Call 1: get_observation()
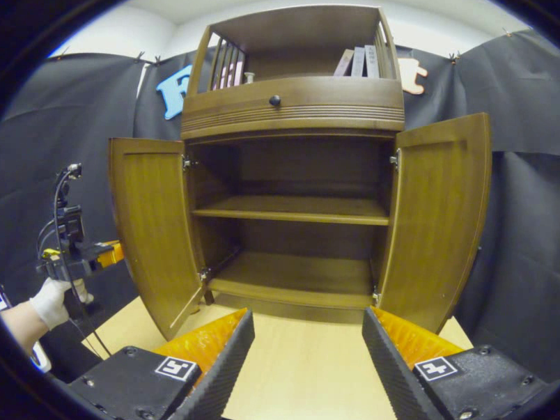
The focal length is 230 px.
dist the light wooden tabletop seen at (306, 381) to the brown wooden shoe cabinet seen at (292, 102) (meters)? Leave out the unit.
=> 0.748
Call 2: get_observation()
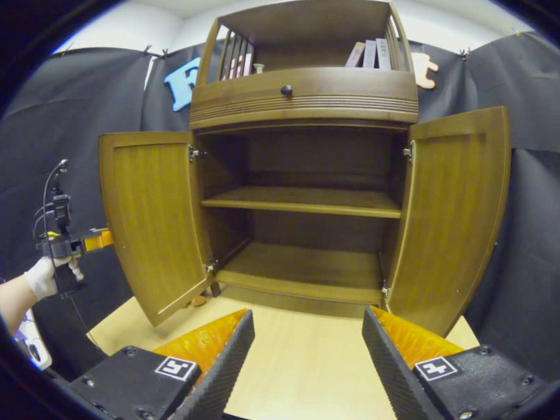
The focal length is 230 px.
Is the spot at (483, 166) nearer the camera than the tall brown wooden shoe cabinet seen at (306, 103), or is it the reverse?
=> spot at (483, 166)
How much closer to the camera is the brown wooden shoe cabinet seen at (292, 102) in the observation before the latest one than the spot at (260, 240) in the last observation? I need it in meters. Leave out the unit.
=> 0.497
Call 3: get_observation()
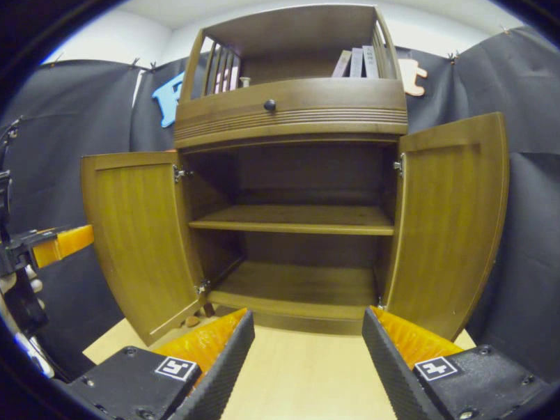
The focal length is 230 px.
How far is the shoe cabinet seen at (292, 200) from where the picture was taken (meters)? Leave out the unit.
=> 0.819
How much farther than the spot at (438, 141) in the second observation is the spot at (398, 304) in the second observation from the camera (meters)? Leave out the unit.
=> 0.150
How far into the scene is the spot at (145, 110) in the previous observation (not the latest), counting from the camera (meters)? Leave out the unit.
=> 0.855
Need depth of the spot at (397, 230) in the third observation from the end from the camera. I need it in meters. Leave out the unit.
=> 0.443
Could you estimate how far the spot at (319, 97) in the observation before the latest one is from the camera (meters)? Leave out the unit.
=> 0.425
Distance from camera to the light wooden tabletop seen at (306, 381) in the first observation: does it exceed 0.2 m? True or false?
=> True.
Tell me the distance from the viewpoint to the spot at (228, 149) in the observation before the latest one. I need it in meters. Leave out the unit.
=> 0.731
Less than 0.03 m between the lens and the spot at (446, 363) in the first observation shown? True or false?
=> False.
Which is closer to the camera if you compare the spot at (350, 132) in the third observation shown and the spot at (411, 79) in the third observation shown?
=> spot at (350, 132) in the third observation shown
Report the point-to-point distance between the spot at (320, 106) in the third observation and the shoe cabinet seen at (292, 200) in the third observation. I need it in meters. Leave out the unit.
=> 0.454
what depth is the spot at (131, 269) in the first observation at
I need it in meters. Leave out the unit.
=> 0.355
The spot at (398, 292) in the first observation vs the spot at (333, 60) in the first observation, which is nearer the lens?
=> spot at (398, 292) in the first observation
